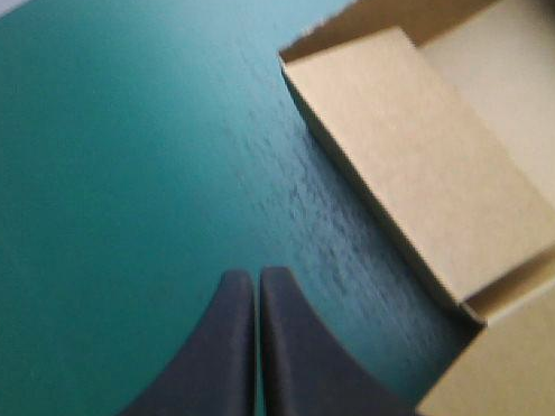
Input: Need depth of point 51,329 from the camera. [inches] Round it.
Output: I'd estimate 18 inches.
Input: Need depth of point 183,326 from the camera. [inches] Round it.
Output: I'd estimate 17 inches.
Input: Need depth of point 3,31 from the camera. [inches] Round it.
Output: I'd estimate 21 inches.
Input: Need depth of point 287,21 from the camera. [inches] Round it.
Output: I'd estimate 18 inches.
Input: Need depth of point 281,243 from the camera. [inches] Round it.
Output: I'd estimate 17 inches.
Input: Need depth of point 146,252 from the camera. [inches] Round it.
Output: I'd estimate 17 inches.
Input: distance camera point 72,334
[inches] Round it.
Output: Around 17 inches.
